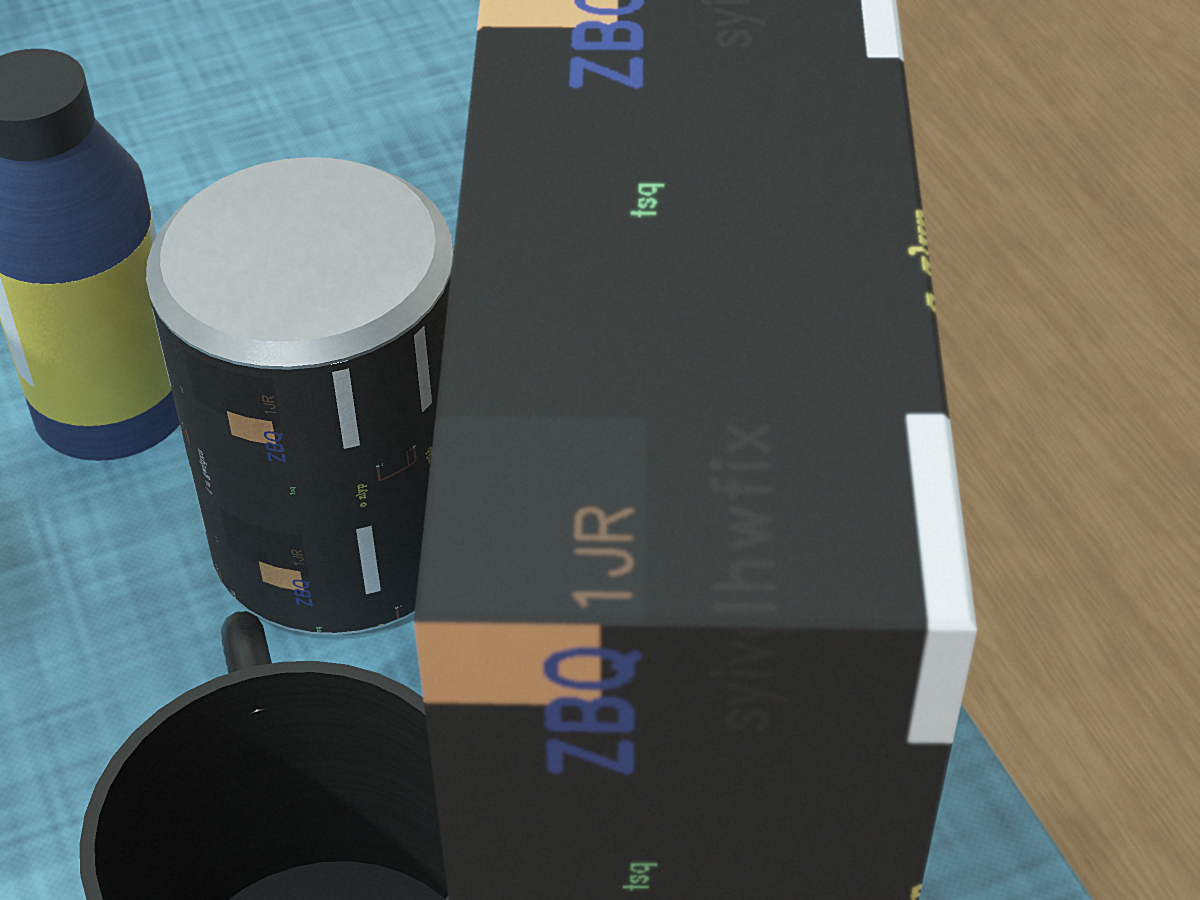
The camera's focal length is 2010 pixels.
**Question:** Depth of the bottle at (76, 267) from the viewer, in millimeters?
**Answer:** 532 millimeters

**Question:** In this picture, how far from the camera is the can at (308, 382), in millimeters?
**Answer:** 466 millimeters

**Question:** Range to the point at (170, 300), in millimeters?
**Answer:** 472 millimeters

